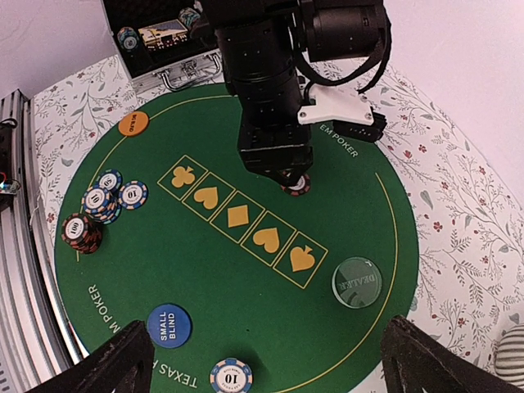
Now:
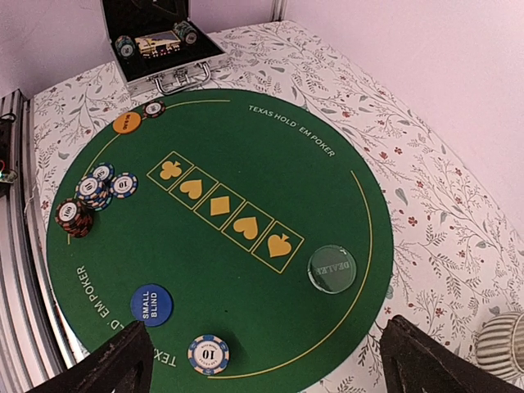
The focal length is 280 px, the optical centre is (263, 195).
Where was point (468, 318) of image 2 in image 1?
[489, 327]
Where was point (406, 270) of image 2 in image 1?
[431, 280]
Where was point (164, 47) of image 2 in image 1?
[170, 37]
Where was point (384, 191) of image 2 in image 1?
[409, 195]
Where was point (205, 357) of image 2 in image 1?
[227, 381]
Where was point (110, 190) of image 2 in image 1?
[119, 201]
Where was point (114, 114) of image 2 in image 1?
[119, 114]
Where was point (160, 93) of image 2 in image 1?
[168, 89]
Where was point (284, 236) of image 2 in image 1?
[307, 248]
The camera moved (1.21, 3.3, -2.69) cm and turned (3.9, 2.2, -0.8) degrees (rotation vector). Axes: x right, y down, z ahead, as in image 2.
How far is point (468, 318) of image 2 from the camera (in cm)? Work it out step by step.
Match in image 1: (489, 327)
Lens distortion: too large to triangulate
Depth ≈ 30.4 cm
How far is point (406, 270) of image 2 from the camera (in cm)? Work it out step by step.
Match in image 1: (431, 280)
Lens distortion: too large to triangulate
Depth ≈ 33.7 cm
